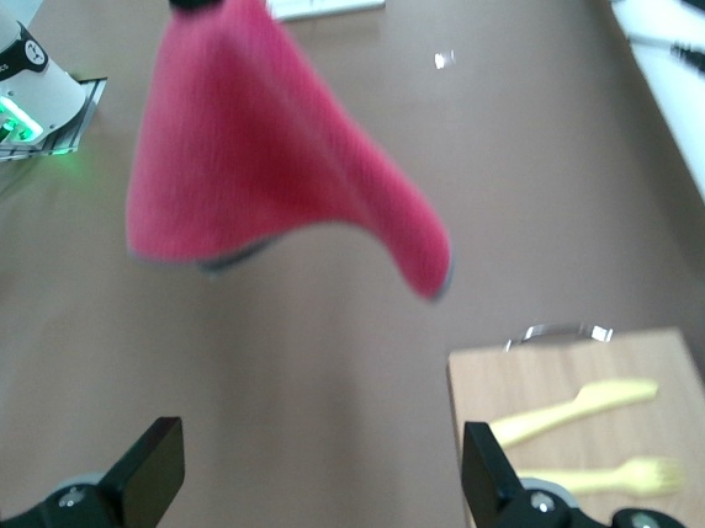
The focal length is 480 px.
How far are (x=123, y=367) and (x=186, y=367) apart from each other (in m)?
0.084

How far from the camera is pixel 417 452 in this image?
1.575 ft

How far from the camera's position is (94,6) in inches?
42.24

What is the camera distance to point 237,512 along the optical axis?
482 millimetres

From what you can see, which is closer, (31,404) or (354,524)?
(354,524)

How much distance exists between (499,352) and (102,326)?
1.630ft

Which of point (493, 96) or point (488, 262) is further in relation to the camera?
point (493, 96)

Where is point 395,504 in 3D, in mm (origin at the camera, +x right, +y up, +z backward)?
(41, -232, -460)

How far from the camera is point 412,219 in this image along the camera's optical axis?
211mm

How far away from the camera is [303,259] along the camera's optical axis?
2.041ft

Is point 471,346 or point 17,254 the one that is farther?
point 17,254

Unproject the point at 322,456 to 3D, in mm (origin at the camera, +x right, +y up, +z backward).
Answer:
(-31, -199, -494)

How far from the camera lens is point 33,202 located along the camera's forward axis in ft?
2.532

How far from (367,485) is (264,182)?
35.6 centimetres

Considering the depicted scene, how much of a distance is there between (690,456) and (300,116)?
1.538ft

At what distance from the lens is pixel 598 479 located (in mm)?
432

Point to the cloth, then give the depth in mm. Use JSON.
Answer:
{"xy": [264, 147], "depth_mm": 219}

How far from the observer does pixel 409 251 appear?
21.9 centimetres
